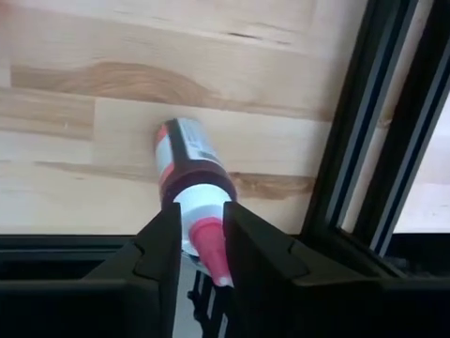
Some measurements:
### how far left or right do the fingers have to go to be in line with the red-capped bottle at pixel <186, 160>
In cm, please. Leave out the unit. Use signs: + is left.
+0.8

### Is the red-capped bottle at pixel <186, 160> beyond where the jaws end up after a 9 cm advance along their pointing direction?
no

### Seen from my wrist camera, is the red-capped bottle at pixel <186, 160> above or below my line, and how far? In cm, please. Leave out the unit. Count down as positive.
-0.7

